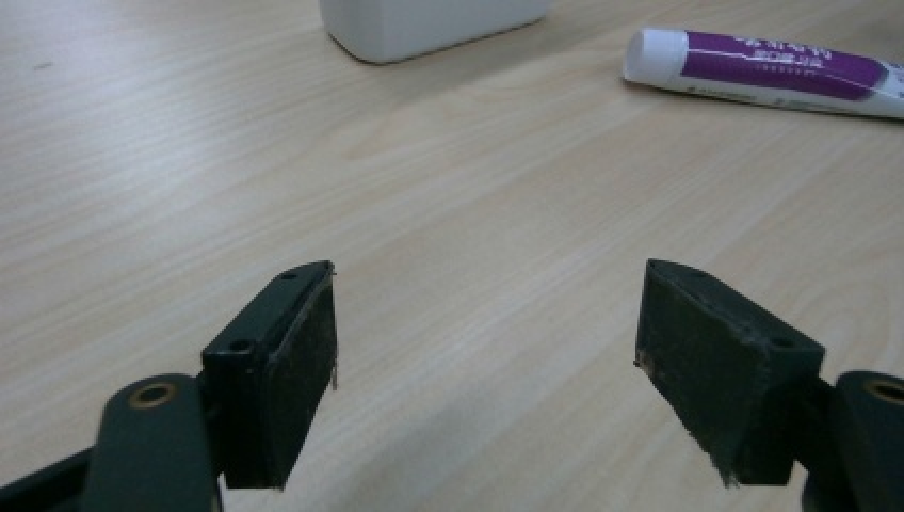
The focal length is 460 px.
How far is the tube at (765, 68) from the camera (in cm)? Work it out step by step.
Physical size ~ 3.1 cm
Edge pixels: (761, 102), (769, 41)
Size in the image = sqrt((769 - 761)**2 + (102 - 41)**2) = 62 px
Depth = focal length * physical size / size in the image = 460 * 3.1 / 62 = 23.0 cm
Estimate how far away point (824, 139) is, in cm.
25.2
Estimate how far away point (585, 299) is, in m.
0.17
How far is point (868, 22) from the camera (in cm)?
35.7
